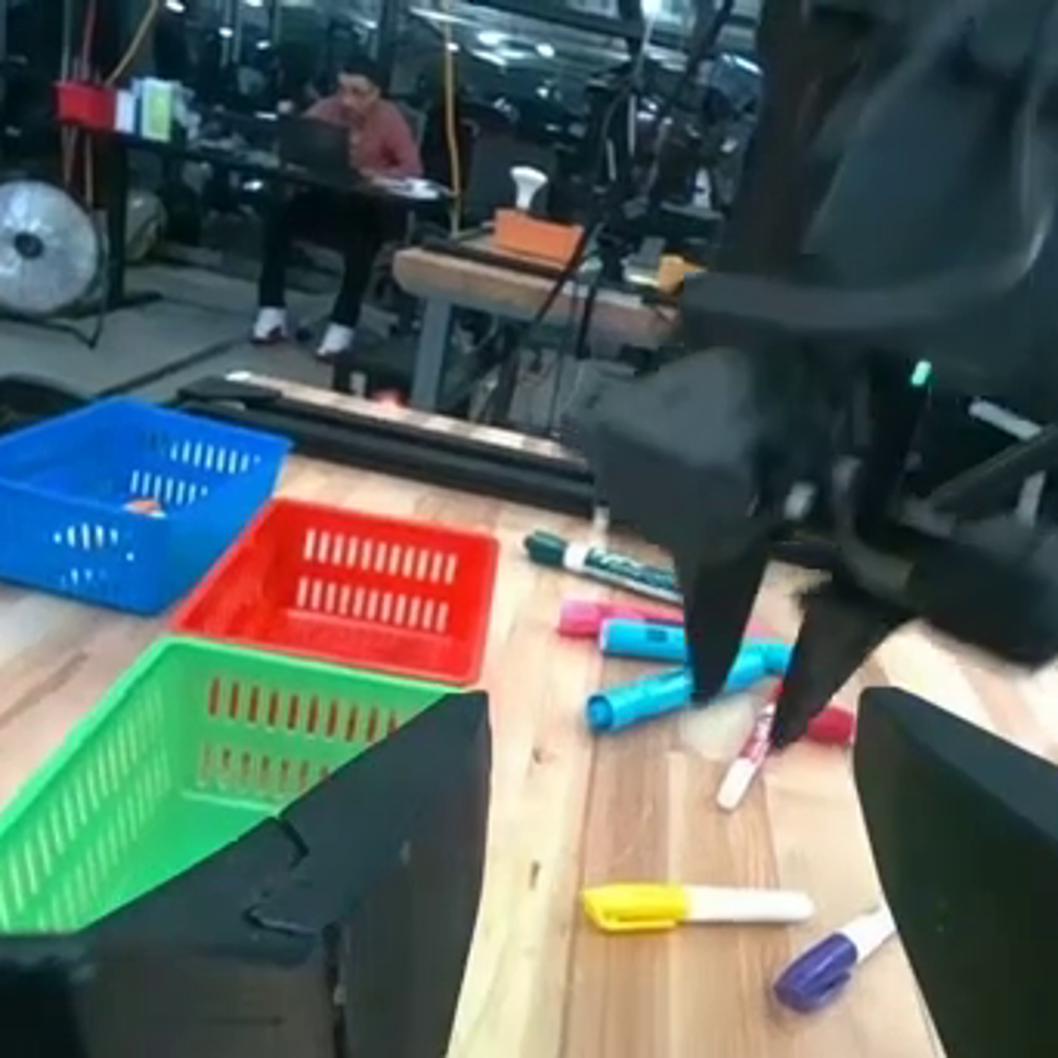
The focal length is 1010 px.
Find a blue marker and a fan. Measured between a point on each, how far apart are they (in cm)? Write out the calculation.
Blue marker: pixel (651, 697), depth ≈ 47.7 cm
Fan: pixel (23, 236), depth ≈ 349.7 cm
Difference in the image plane ≈ 236.8 cm
Depth difference = 349.7 - 47.7 = 302.0 cm
Distance = √(difference in the image plane² + depth difference²) = √(236.8² + 302.0²) = 383.8 cm
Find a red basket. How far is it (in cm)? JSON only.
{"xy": [341, 586], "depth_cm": 50.7}
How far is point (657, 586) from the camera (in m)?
0.618
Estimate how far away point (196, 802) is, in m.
0.356
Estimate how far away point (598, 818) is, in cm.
40.6
